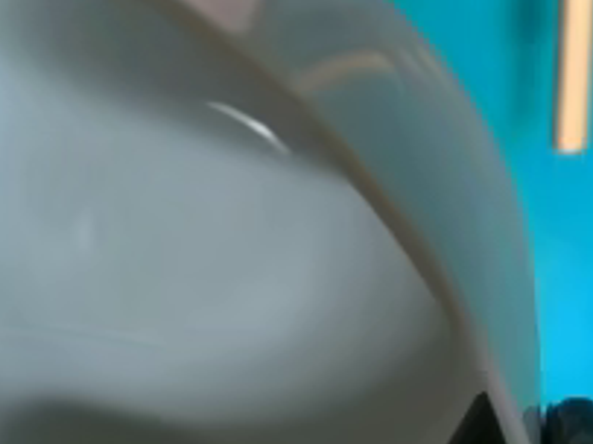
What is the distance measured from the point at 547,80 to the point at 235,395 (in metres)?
0.10

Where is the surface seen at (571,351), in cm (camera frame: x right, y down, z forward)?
(6.8, 3.3, 23.2)

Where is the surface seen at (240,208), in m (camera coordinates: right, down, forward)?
(-0.008, -0.002, 0.162)

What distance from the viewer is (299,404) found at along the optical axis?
0.16 m

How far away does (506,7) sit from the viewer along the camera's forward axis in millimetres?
200

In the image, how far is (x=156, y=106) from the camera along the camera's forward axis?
158 millimetres

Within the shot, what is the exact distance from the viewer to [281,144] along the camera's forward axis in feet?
0.51

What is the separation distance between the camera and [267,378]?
164 mm

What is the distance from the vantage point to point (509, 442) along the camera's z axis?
0.263 ft

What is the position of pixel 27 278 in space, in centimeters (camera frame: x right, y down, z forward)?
(-4.1, 0.8, 16.9)

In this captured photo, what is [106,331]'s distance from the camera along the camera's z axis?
0.17 m

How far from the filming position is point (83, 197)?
0.17m

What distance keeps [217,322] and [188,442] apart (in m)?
0.02

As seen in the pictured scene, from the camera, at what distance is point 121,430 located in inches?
6.62
